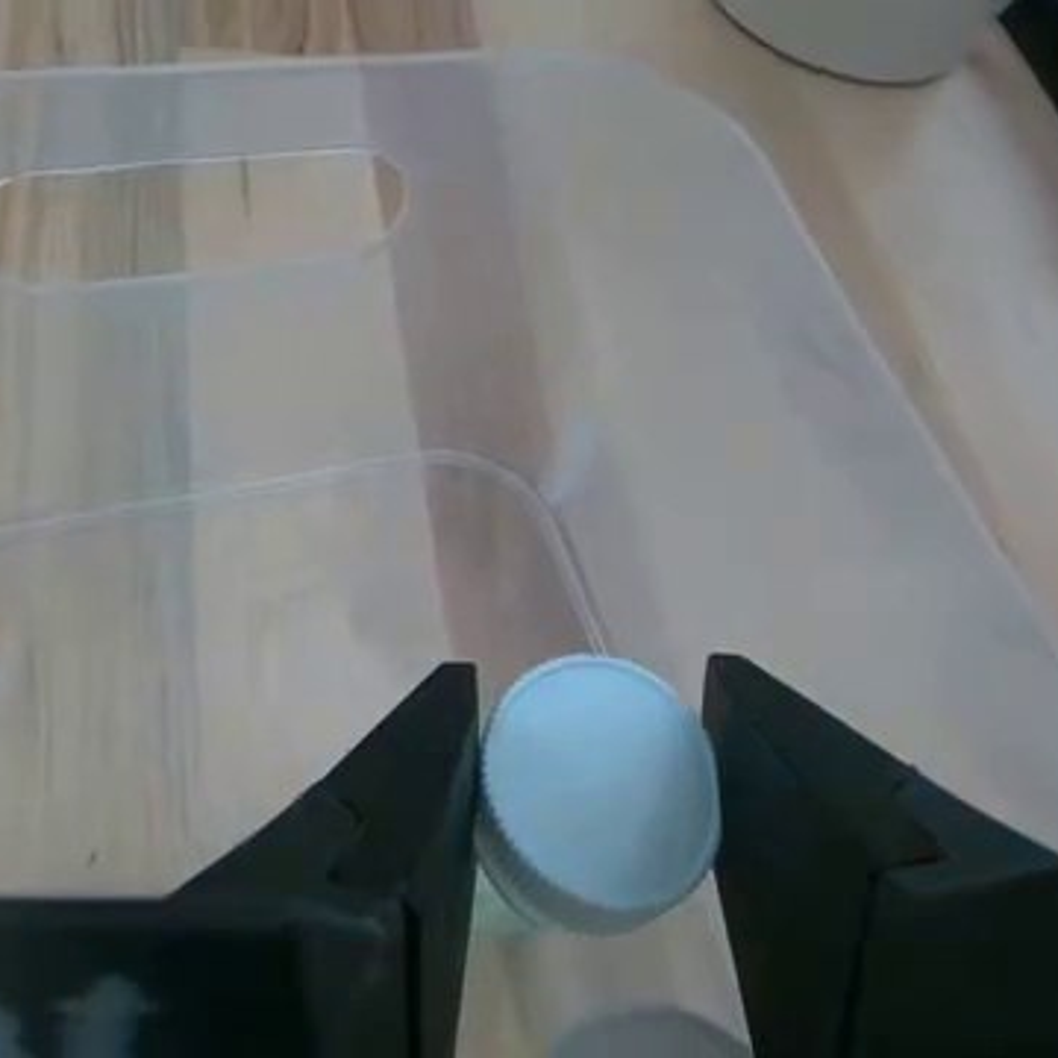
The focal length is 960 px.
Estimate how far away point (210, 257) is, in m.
0.202
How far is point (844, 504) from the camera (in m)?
0.207
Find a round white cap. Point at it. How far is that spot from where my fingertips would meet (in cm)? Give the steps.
Where the fingertips would meet: at (540, 697), depth ≈ 10.9 cm
Round white cap: at (598, 786), depth ≈ 8.9 cm
Forward = object depth − fingertip depth = 8.9 − 10.9 = -2.0 cm
Right of the fingertips ≈ 0.4 cm
Down from the fingertips ≈ 0.5 cm
Total distance = √(forward² + right² + down²) = √((-2.0)² + 0.4² + 0.5²) = 2.1 cm
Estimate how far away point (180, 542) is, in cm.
17.0
